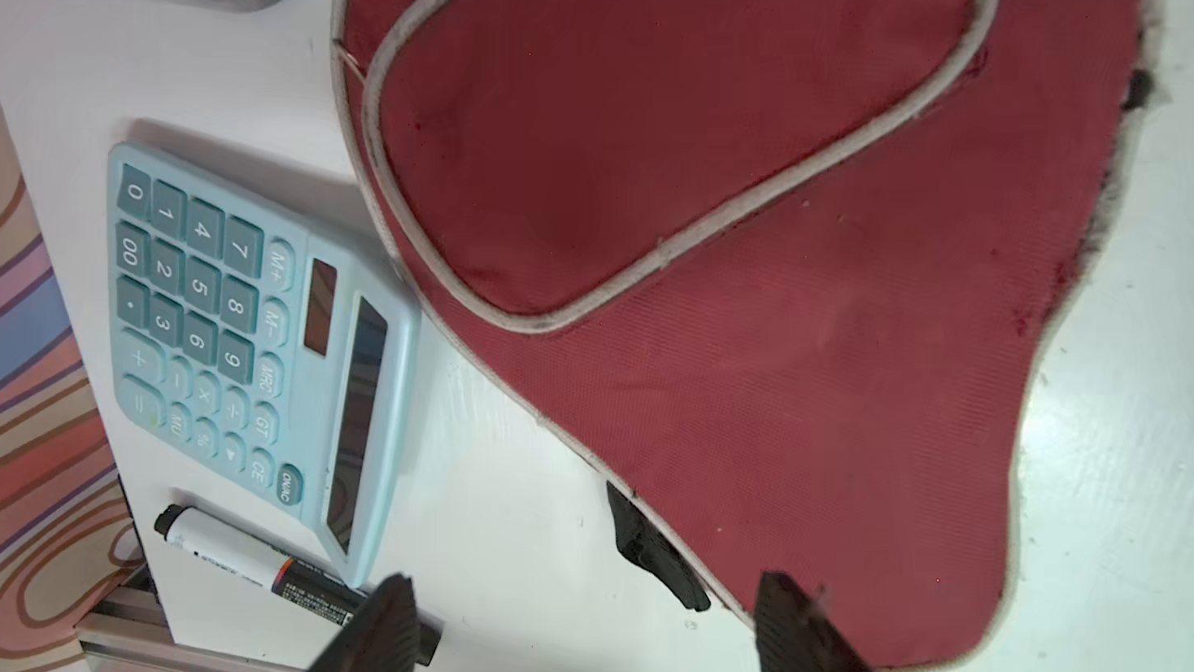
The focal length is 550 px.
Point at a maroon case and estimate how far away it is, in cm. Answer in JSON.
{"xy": [767, 159], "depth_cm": 16.2}
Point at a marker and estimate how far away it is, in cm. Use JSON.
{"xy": [251, 558], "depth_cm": 26.4}
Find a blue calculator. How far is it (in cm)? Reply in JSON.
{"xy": [251, 346], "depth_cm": 20.6}
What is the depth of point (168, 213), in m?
0.204
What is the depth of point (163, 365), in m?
0.226
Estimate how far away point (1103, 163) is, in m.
0.147
